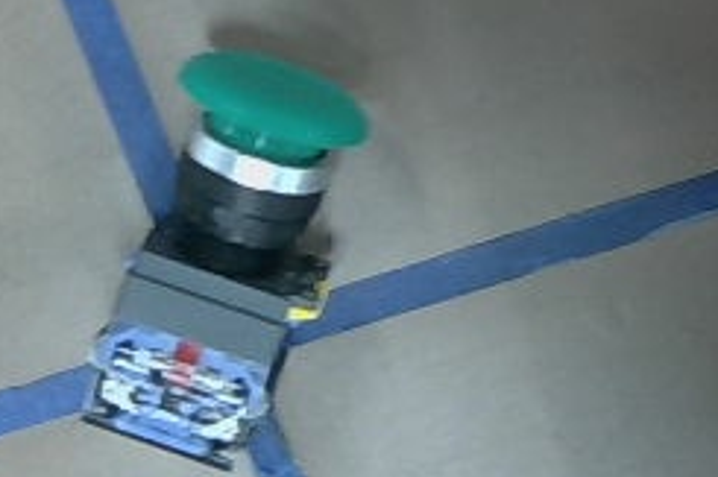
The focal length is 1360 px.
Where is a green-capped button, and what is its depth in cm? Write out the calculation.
Location: (268, 109)
Endpoints: (179, 78), (365, 140)
Size in the image = sqrt((365 - 179)**2 + (140 - 78)**2) = 196 px
Real size ~ 3.8 cm
Distance = focal length * real size / size in the image = 1360 * 3.8 / 196 = 26.4 cm
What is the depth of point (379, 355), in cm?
30.2
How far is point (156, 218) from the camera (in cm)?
29.6
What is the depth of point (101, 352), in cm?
27.3
